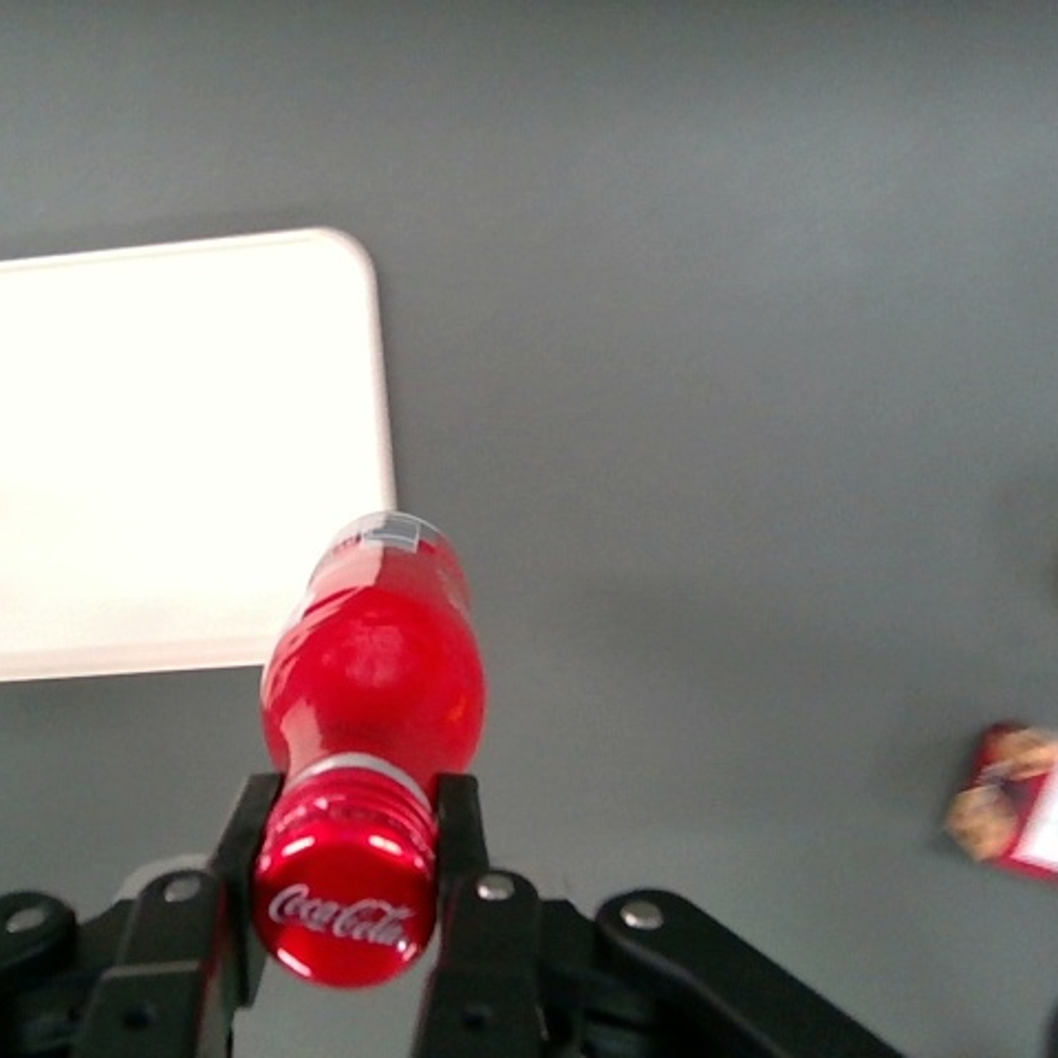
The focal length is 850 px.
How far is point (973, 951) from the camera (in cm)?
53.8
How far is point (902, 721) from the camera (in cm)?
51.8
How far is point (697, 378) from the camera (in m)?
0.491
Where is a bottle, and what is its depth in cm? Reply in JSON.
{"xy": [375, 682], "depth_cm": 17.5}
